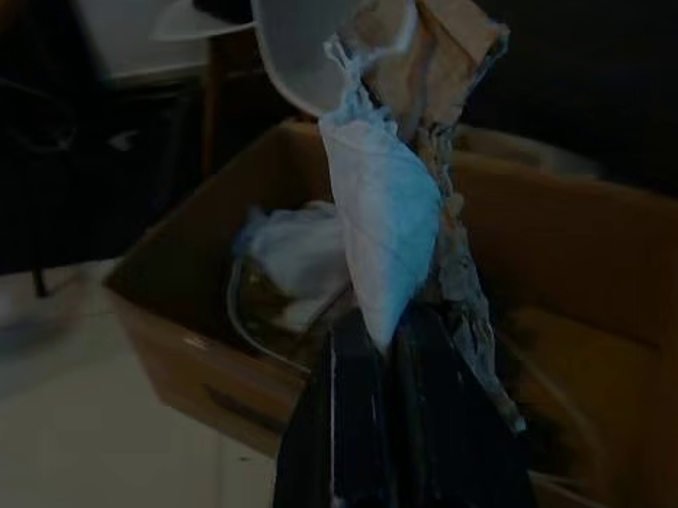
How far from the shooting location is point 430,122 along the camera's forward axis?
12.1 cm

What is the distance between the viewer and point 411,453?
0.071 meters

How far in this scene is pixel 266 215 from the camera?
2.183ft

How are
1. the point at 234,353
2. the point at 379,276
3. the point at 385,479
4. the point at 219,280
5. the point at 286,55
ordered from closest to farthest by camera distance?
1. the point at 385,479
2. the point at 379,276
3. the point at 234,353
4. the point at 219,280
5. the point at 286,55

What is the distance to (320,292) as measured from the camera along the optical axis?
0.632 meters

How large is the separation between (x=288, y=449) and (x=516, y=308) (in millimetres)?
600

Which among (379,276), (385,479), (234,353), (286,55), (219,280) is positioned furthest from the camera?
(286,55)

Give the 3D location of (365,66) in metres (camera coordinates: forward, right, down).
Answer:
(0.118, 0.005, -0.038)

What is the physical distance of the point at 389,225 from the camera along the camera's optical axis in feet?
0.313

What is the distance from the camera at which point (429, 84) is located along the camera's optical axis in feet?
0.396

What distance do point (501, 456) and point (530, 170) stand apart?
519 millimetres

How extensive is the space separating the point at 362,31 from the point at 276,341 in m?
0.510

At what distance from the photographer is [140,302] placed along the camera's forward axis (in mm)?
530

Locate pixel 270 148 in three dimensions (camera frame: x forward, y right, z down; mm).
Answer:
(658, -76, -119)

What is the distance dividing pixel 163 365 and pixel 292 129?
0.295m

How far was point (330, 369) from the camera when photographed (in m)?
0.080

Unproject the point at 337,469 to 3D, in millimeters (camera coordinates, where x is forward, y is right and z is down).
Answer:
(66, 0, 24)

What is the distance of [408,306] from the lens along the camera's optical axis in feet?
0.302

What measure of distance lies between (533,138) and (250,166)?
30.0 cm

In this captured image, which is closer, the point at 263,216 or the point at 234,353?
the point at 234,353

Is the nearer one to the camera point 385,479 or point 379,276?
point 385,479
